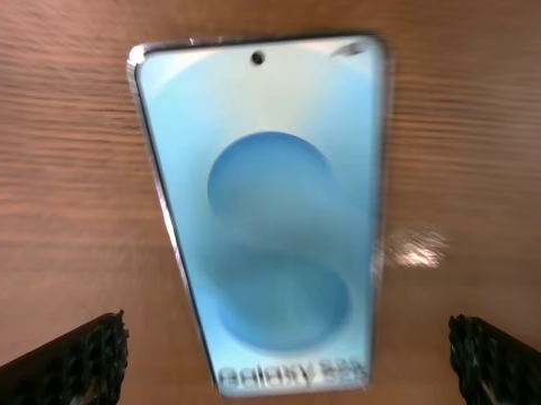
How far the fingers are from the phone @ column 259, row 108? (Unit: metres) about 0.06 metres
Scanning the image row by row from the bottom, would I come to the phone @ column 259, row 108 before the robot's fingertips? no
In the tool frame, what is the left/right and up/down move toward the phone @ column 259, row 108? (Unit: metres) 0.01 metres to the left and 0.05 metres up
